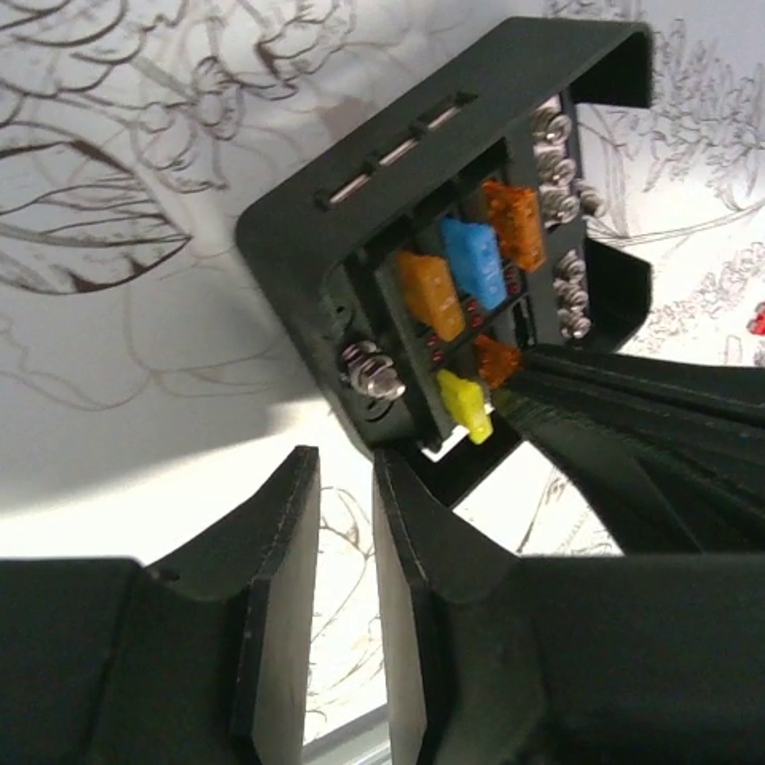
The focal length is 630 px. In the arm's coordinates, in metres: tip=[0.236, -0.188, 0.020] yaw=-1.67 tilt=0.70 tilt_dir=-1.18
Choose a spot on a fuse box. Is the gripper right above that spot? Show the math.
Fuse box: pixel (426, 251)
Spot straight below the gripper: (291, 428)
Offset right in the picture ≈ 0.018 m
Offset up in the picture ≈ 0.051 m
Picture right, in the arm's axes = (cos(yaw), sin(yaw)) = (cos(-1.67), sin(-1.67)) = (-0.099, -0.995)
Picture up, in the arm's axes = (-sin(yaw), cos(yaw)) = (0.995, -0.099)
Move = offset right * picture right + offset up * picture up = 0.018 * (-0.099, -0.995) + 0.051 * (0.995, -0.099) = (0.049, -0.023) m
Target = tip + move = (0.236, -0.188) + (0.049, -0.023) = (0.285, -0.211) m
Distance to move = sqrt(0.049^2 + (-0.023)^2) = 0.054 m
Lined up (within 0.02 m)? 0.054 >= 0.02, so no
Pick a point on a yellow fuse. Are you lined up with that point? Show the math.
Yellow fuse: pixel (462, 394)
Spot straight below the gripper: (291, 428)
Offset right in the picture ≈ 0.027 m
Offset up in the picture ≈ 0.017 m
Picture right, in the arm's axes = (cos(yaw), sin(yaw)) = (cos(-1.67), sin(-1.67)) = (-0.099, -0.995)
Picture up, in the arm's axes = (-sin(yaw), cos(yaw)) = (0.995, -0.099)
Move = offset right * picture right + offset up * picture up = 0.027 * (-0.099, -0.995) + 0.017 * (0.995, -0.099) = (0.014, -0.029) m
Target = tip + move = (0.236, -0.188) + (0.014, -0.029) = (0.250, -0.217) m
Distance to move = sqrt(0.014^2 + (-0.029)^2) = 0.032 m
Lined up (within 0.02 m)? 0.032 >= 0.02, so no
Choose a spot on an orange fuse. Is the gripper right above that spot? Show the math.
Orange fuse: pixel (515, 215)
Spot straight below the gripper: (291, 428)
Offset right in the picture ≈ 0.038 m
Offset up in the picture ≈ 0.056 m
Picture right, in the arm's axes = (cos(yaw), sin(yaw)) = (cos(-1.67), sin(-1.67)) = (-0.099, -0.995)
Picture up, in the arm's axes = (-sin(yaw), cos(yaw)) = (0.995, -0.099)
Move = offset right * picture right + offset up * picture up = 0.038 * (-0.099, -0.995) + 0.056 * (0.995, -0.099) = (0.052, -0.043) m
Target = tip + move = (0.236, -0.188) + (0.052, -0.043) = (0.288, -0.231) m
Distance to move = sqrt(0.052^2 + (-0.043)^2) = 0.067 m
Lined up (within 0.02 m)? 0.067 >= 0.02, so no
